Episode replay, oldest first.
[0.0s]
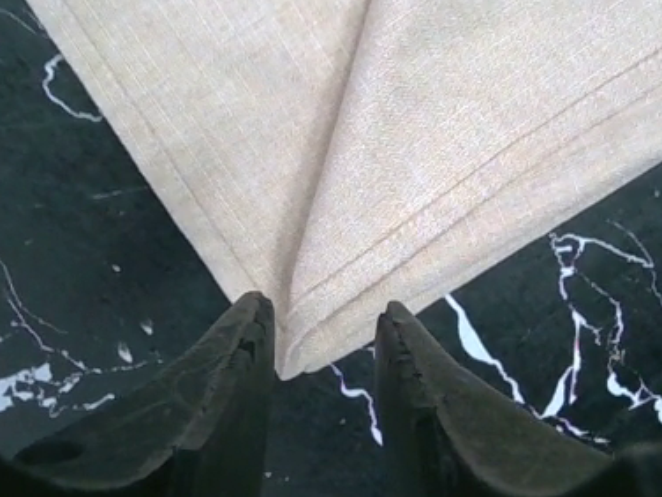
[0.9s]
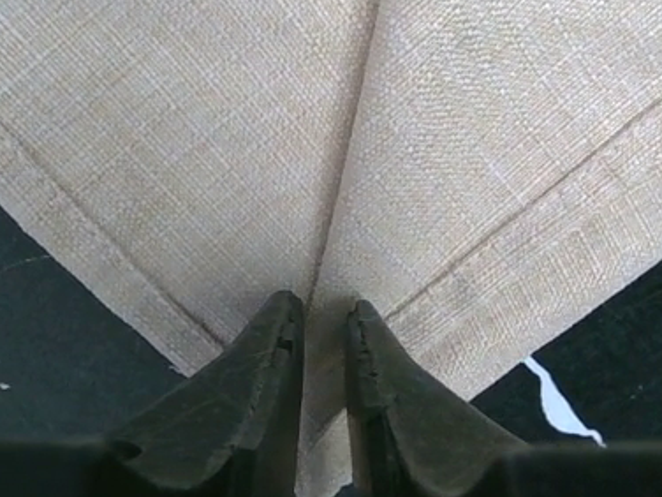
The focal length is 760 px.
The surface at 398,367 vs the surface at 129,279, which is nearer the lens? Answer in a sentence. That would be the surface at 398,367.
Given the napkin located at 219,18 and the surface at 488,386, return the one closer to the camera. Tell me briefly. the napkin located at 219,18
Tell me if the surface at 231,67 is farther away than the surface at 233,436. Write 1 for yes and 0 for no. 1
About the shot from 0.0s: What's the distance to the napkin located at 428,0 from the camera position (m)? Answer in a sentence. The camera is 0.23 meters from the napkin located at 428,0.
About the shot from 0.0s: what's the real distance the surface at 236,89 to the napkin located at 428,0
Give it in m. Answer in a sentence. My estimate is 0.07 meters.
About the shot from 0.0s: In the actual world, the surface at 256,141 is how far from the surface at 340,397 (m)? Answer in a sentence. That's roughly 0.10 meters.
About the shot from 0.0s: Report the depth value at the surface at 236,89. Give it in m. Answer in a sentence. It's roughly 0.23 meters from the lens.
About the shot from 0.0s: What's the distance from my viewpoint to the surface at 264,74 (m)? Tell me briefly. Approximately 0.23 meters.
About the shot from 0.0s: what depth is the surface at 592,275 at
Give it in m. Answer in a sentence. The camera is 0.27 meters from the surface at 592,275.
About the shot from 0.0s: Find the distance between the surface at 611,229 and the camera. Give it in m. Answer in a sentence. That's 0.27 meters.
